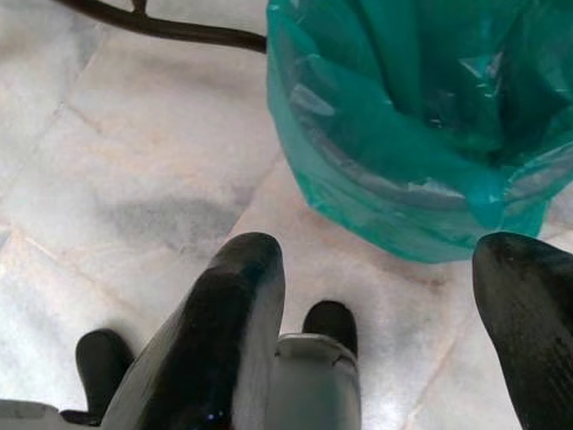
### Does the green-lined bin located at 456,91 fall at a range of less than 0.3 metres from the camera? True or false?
False

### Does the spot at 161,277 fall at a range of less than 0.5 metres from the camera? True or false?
False

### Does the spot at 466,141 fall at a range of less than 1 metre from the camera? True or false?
True

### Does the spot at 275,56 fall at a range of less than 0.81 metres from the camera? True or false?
True

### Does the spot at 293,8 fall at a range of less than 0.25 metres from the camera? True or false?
False

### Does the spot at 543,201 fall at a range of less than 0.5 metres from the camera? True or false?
True

